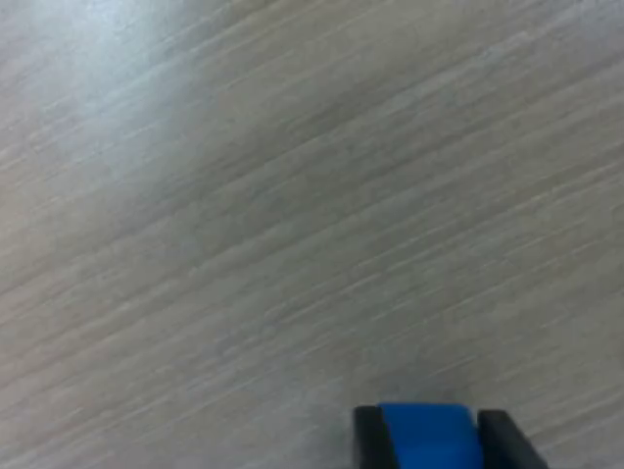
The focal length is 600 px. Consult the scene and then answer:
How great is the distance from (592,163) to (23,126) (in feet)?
0.517

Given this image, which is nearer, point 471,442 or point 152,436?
point 471,442

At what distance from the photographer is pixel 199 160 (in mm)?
169

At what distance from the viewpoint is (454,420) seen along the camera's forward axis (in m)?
0.164

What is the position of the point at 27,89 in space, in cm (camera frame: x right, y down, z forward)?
(-7.9, -4.0, 16.9)

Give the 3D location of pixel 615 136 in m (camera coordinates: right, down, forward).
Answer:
(0.081, -0.026, 0.162)

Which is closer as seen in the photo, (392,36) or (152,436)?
(392,36)

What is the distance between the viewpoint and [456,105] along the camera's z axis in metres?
0.163

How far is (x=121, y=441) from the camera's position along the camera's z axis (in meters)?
0.184

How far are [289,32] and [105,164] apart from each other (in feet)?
0.208

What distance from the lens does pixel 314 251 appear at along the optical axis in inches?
6.74

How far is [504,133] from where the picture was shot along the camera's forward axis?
0.164 meters

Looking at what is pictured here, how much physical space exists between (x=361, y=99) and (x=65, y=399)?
125mm

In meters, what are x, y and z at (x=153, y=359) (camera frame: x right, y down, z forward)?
(-0.047, 0.037, 0.179)

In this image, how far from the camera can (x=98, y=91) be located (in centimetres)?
16.8

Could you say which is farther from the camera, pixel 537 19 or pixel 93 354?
pixel 93 354

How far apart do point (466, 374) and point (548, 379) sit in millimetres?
23

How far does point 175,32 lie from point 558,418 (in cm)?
15.3

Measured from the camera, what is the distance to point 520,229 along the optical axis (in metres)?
0.167

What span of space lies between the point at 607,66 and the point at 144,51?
124 mm

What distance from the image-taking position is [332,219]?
170mm
